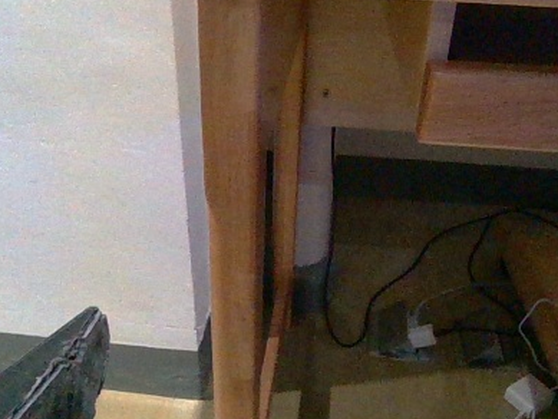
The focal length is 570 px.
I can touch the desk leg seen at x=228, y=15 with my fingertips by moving 2 inches left, 0 inches up and 10 inches forward.
